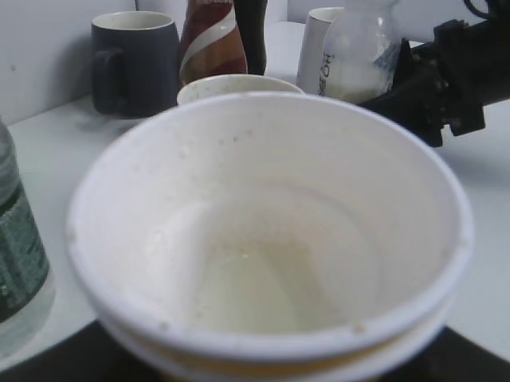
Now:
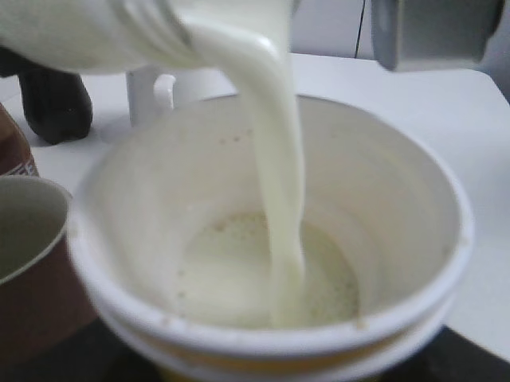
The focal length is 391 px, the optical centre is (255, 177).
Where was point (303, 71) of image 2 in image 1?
hidden
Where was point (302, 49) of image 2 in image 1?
hidden
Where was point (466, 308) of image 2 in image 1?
out of view
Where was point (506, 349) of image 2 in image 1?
out of view
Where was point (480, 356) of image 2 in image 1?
on the gripper
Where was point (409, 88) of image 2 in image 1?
out of view
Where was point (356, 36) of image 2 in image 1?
out of view
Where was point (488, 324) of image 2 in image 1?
out of view
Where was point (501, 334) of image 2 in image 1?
out of view
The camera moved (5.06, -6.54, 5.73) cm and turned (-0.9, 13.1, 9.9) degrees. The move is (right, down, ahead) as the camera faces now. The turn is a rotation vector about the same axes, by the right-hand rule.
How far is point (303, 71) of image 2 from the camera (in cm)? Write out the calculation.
Match in image 1: hidden, so can't triangulate
Depth by eye ≈ 60.8 cm
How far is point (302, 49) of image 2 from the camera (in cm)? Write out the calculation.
Match in image 1: hidden, so can't triangulate
Depth by eye ≈ 70.2 cm
